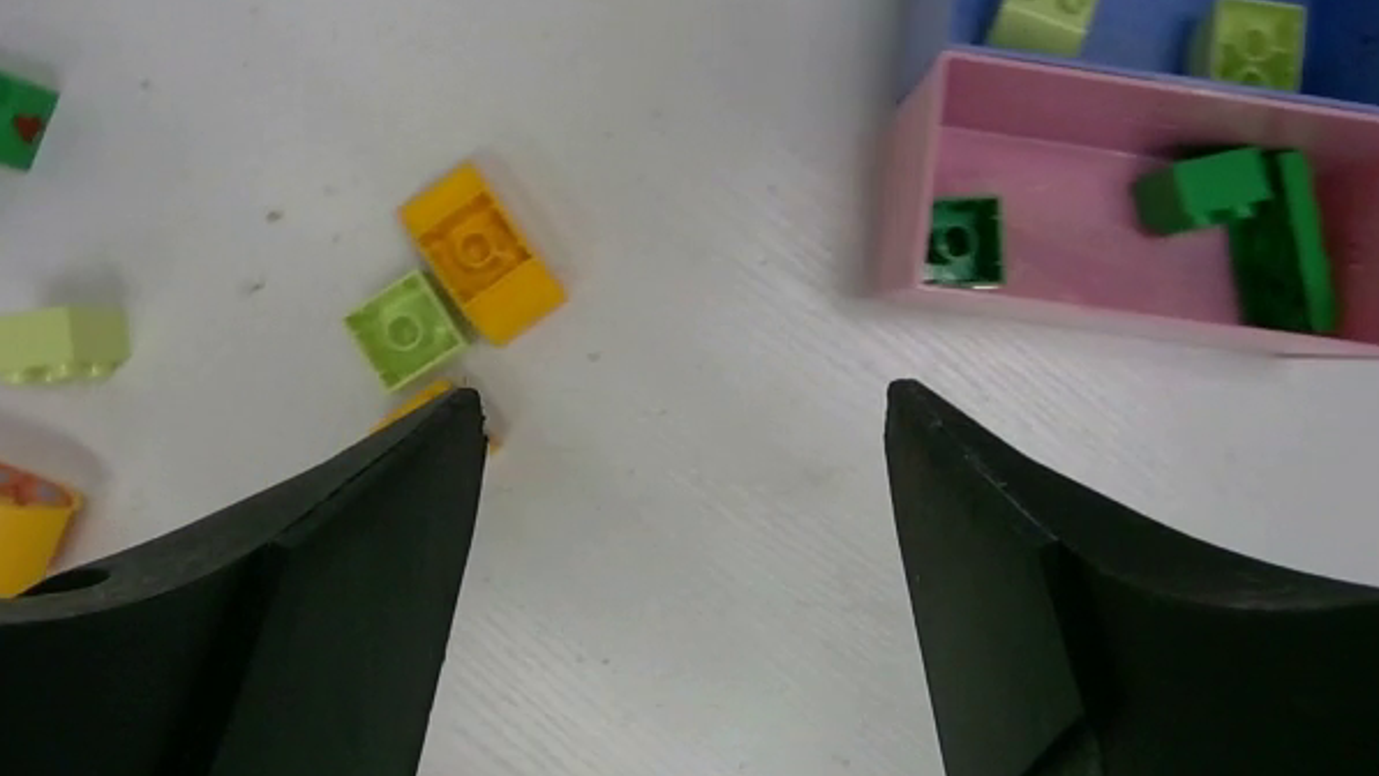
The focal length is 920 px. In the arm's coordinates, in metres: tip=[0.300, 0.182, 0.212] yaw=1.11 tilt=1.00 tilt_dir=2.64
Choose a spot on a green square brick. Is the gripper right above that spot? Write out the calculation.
Green square brick: at (10, 107)
Spot straight below the gripper: (677, 404)
Error right in the image ≈ -0.237 m
Error up in the image ≈ 0.108 m
Image right, in the arm's axes = (cos(yaw), sin(yaw)) = (cos(1.11), sin(1.11)) = (0.445, 0.896)
Image up, in the arm's axes = (-sin(yaw), cos(yaw)) = (-0.896, 0.445)
Move = error right * image right + error up * image up = -0.237 * (0.445, 0.896) + 0.108 * (-0.896, 0.445) = (-0.202, -0.164) m
New position = tip + move = (0.300, 0.182) + (-0.202, -0.164) = (0.098, 0.018) m
Distance to move = sqrt((-0.202)^2 + (-0.164)^2) = 0.260 m
Lined up (within 0.02 m)? 0.260 >= 0.02, so no
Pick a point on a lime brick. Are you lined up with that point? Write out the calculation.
Lime brick: at (1248, 42)
Spot straight below the gripper: (677, 404)
Error right in the image ≈ 0.210 m
Error up in the image ≈ 0.129 m
Image right, in the arm's axes = (cos(yaw), sin(yaw)) = (cos(1.11), sin(1.11)) = (0.445, 0.896)
Image up, in the arm's axes = (-sin(yaw), cos(yaw)) = (-0.896, 0.445)
Move = error right * image right + error up * image up = 0.210 * (0.445, 0.896) + 0.129 * (-0.896, 0.445) = (-0.022, 0.246) m
New position = tip + move = (0.300, 0.182) + (-0.022, 0.246) = (0.278, 0.428) m
Distance to move = sqrt((-0.022)^2 + 0.246^2) = 0.247 m
Lined up (within 0.02 m)? 0.247 >= 0.02, so no
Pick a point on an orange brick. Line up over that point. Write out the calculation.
Orange brick: at (504, 289)
Spot straight below the gripper: (677, 404)
Error right in the image ≈ -0.059 m
Error up in the image ≈ 0.041 m
Image right, in the arm's axes = (cos(yaw), sin(yaw)) = (cos(1.11), sin(1.11)) = (0.445, 0.896)
Image up, in the arm's axes = (-sin(yaw), cos(yaw)) = (-0.896, 0.445)
Move = error right * image right + error up * image up = -0.059 * (0.445, 0.896) + 0.041 * (-0.896, 0.445) = (-0.063, -0.035) m
New position = tip + move = (0.300, 0.182) + (-0.063, -0.035) = (0.237, 0.147) m
Distance to move = sqrt((-0.063)^2 + (-0.035)^2) = 0.072 m
Lined up before the move (within 0.02 m)? 0.072 >= 0.02, so no
